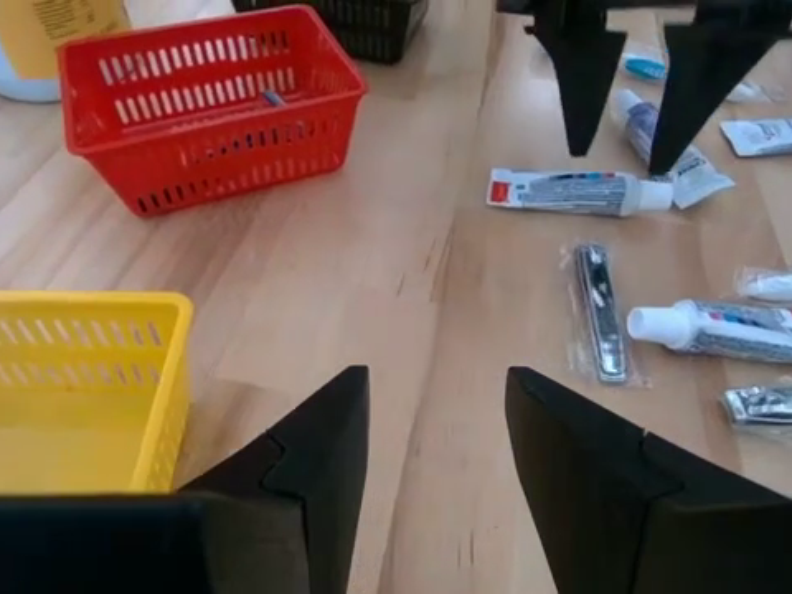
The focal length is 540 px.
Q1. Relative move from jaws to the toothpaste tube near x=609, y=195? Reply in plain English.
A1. That's 113 millimetres to the right, 9 millimetres up and 210 millimetres forward.

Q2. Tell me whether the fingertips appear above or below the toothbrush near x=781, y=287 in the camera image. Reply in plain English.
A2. The fingertips appear below the toothbrush near x=781, y=287 in the camera image.

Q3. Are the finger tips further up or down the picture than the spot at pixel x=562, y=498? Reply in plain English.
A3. In the picture, the finger tips appear further up.

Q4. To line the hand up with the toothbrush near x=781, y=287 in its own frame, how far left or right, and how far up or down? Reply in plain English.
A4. To line the gripper up with the toothbrush near x=781, y=287 in its own frame, it should move 190 millimetres to the right and 31 millimetres down.

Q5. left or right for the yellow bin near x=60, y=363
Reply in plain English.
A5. Left for the yellow bin near x=60, y=363.

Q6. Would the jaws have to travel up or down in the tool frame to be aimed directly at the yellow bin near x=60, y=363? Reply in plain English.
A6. For pointing at the yellow bin near x=60, y=363, the required vertical shift in the end effector's frame is down.

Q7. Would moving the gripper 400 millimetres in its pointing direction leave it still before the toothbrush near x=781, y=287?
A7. No

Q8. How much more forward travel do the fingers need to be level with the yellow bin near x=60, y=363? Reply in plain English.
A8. The yellow bin near x=60, y=363: 100 millimetres.

